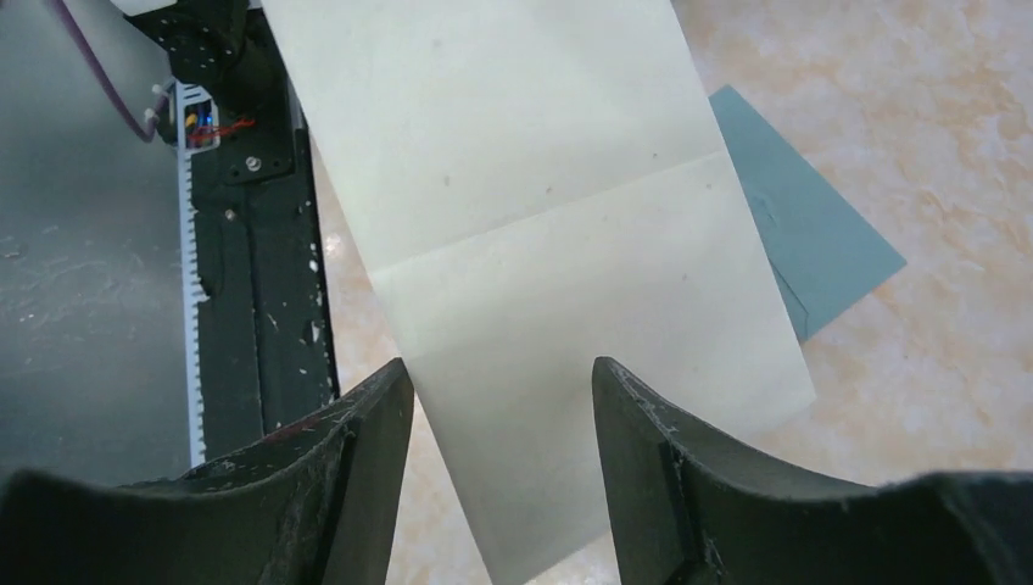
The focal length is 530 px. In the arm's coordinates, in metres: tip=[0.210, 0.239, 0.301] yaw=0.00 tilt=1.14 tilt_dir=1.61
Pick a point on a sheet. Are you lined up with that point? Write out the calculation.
Sheet: pixel (514, 127)
Where the gripper would land if it went straight down: (505, 373)
Gap right in the image ≈ 0.003 m
Gap up in the image ≈ 0.073 m
Image right, in the arm's axes = (cos(yaw), sin(yaw)) = (cos(0.00), sin(0.00)) = (1.000, 0.000)
Image up, in the arm's axes = (-sin(yaw), cos(yaw)) = (0.000, 1.000)
Move = gap right × image right + gap up × image up = 0.003 × (1.000, 0.000) + 0.073 × (0.000, 1.000) = (0.003, 0.073) m
Goal = tip + move = (0.210, 0.239) + (0.003, 0.073) = (0.213, 0.312) m
Length of the move = √(0.003² + 0.073²) = 0.073 m
Lined up (within 0.02 m)? 0.073 ≥ 0.02, so no
